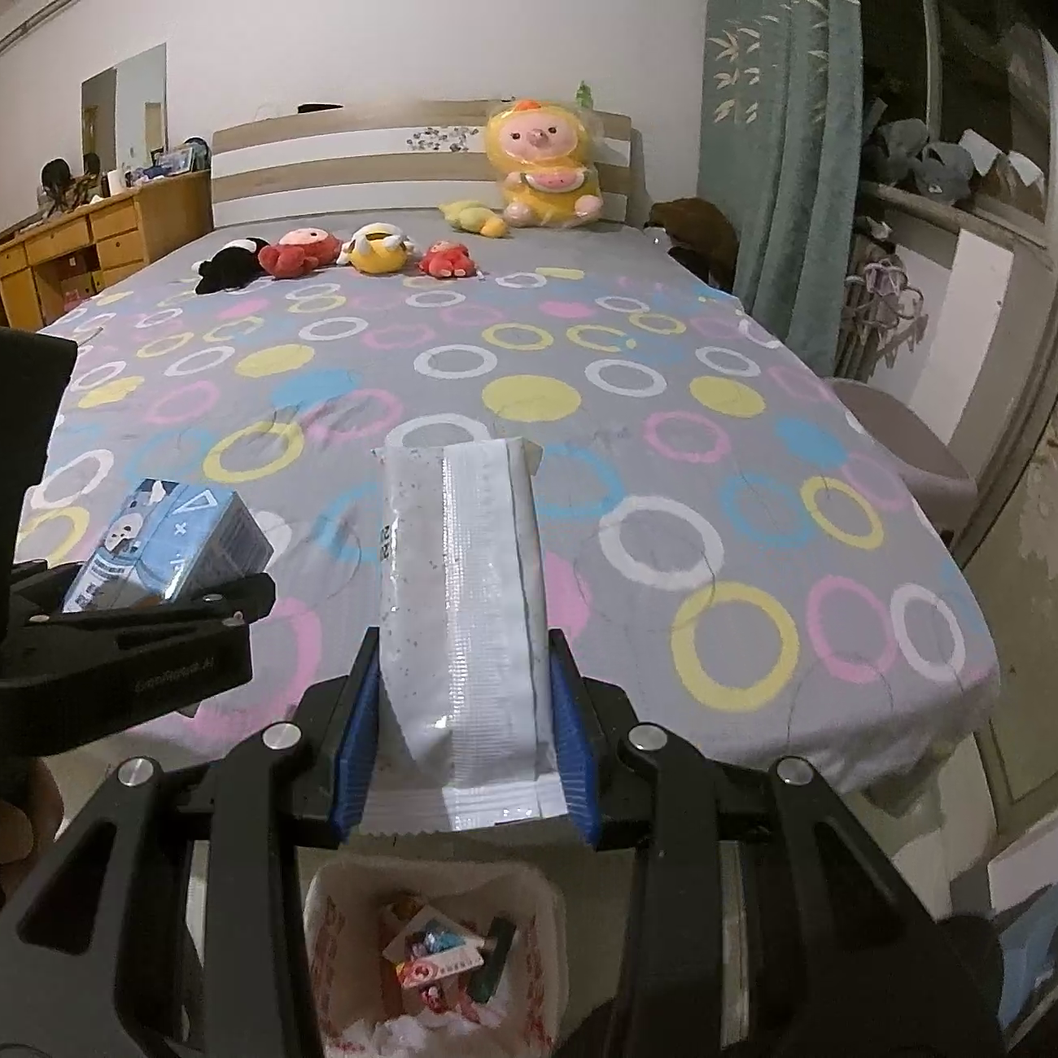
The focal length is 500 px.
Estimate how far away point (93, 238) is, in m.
1.393
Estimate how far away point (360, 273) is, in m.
0.994
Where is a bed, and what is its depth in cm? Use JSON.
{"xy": [549, 391], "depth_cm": 56.1}
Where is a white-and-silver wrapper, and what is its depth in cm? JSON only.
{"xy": [464, 603], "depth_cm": 10.8}
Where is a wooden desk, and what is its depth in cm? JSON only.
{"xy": [85, 237], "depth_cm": 138.2}
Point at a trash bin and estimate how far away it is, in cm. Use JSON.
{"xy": [549, 904], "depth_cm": 35.2}
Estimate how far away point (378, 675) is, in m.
0.102
